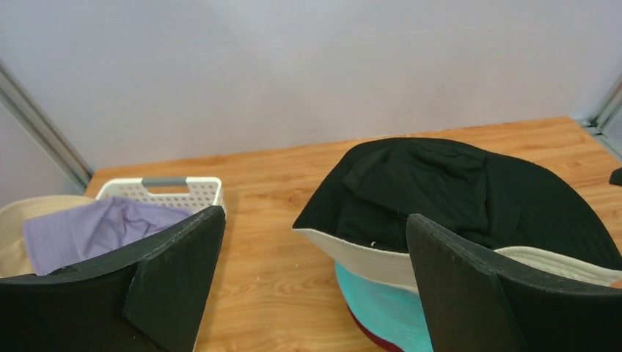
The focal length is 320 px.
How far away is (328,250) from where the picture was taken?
27.5cm

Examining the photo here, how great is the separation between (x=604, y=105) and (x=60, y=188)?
1208 mm

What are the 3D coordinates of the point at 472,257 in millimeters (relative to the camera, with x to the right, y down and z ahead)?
(46, 23, 92)

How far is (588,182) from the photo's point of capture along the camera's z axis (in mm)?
611

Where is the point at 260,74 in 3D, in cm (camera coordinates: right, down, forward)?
(-10.3, -19.3, 58.3)

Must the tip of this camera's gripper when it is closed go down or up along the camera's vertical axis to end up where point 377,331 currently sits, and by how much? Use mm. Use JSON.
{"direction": "down", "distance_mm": 159}

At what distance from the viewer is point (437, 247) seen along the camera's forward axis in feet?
0.364

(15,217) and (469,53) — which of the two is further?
(469,53)

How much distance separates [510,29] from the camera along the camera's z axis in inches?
22.77

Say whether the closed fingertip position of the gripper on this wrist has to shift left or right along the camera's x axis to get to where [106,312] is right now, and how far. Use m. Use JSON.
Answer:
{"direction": "left", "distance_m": 0.045}

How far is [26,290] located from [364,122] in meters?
0.677

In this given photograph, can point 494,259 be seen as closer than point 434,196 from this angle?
Yes

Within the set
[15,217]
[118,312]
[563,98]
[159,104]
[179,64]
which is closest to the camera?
[118,312]

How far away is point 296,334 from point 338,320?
63 mm

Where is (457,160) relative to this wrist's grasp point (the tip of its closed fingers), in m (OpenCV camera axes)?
(0.123, -0.035, 0.125)

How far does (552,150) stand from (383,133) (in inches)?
14.20

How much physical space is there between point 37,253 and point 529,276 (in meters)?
0.546

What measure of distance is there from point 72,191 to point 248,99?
42.2 centimetres

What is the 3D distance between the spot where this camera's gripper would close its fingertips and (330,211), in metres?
0.212

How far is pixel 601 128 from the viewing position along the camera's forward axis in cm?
74.8

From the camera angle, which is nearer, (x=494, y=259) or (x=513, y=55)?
(x=494, y=259)

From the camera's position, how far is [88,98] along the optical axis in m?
0.573

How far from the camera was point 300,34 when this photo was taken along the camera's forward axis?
1.771 ft

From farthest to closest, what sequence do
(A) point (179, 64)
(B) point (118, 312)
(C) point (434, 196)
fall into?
(A) point (179, 64) → (C) point (434, 196) → (B) point (118, 312)

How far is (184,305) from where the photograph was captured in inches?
4.24

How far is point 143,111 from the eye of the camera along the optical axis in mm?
608

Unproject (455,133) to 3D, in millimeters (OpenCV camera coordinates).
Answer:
(319, -106, 726)
